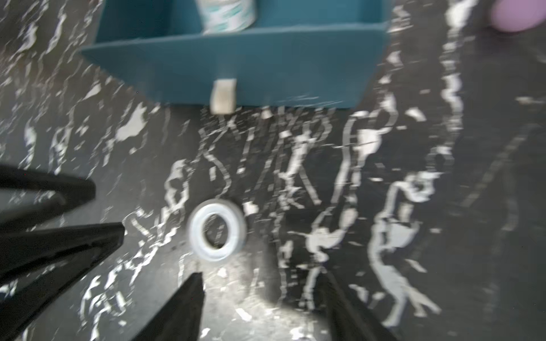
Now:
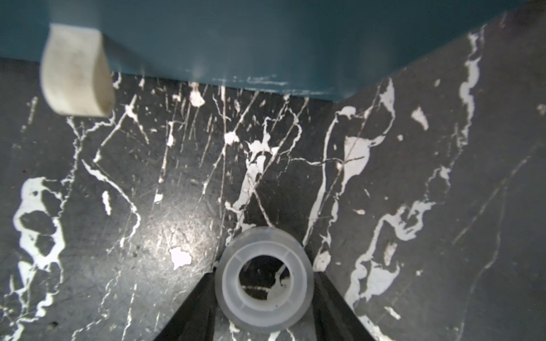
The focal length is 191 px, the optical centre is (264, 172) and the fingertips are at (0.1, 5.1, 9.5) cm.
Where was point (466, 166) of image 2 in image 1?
[464, 145]
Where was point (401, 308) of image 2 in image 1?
[424, 262]
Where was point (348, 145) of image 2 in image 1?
[361, 134]
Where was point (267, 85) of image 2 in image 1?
[306, 100]
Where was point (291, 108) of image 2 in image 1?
[323, 114]
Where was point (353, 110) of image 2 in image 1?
[364, 113]
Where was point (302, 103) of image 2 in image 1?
[331, 111]
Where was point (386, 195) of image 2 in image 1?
[396, 167]
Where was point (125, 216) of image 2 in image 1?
[222, 181]
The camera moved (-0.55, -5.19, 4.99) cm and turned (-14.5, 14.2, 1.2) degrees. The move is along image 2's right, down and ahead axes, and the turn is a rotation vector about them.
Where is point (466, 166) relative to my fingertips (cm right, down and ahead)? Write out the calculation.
Same point in image 1: (464, 145)
Lens distortion: small
With the camera's turn undone = (464, 145) rotated by (14.5, -14.2, -1.2) degrees = (392, 100)
Shift in x = 392 − 466 = -74 px
Pixels from centre = 392 − 264 = 128 px
Depth = (focal length × move right − pixels from centre × move ahead) ÷ shift = (191 × (-0.55) − 128 × 4.99) ÷ (-74) = (-105.05 − 638.72) ÷ (-74) = -743.77 ÷ (-74) = 10.1 cm
Right of the camera = (x − centre x) × depth ÷ focal length = (466 − 264) × 10.1 ÷ 191 = 10.7 cm
Down from the camera = (y − centre y) × depth ÷ focal length = (166 − 172) × 10.1 ÷ 191 = -0.3 cm
From the fingertips = (right, down, depth) − fingertips = (10.7, -0.3, 10.1) − (0.1, 5.1, 9.5) = (10.6, -5.4, 0.6) cm
Between the fingers? no
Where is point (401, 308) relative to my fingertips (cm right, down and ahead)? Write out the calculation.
Same point in image 1: (424, 262)
Lens distortion: small
With the camera's turn undone = (424, 262) rotated by (14.5, -14.2, -1.2) degrees = (349, 197)
Shift in y = 197 − 308 = -111 px
Pixels from centre = 197 − 172 = 25 px
Depth = (focal length × move down − pixels from centre × move ahead) ÷ shift = (191 × (-5.19) − 25 × 4.99) ÷ (-111) = (-991.29 − 124.75) ÷ (-111) = -1116.04 ÷ (-111) = 10.1 cm
Right of the camera ≈ 7.2 cm
Down from the camera ≈ 6.7 cm
From the fingertips = (right, down, depth) − fingertips = (7.2, 6.7, 10.1) − (0.1, 5.1, 9.5) = (7.1, 1.6, 0.6) cm
Between the fingers? no
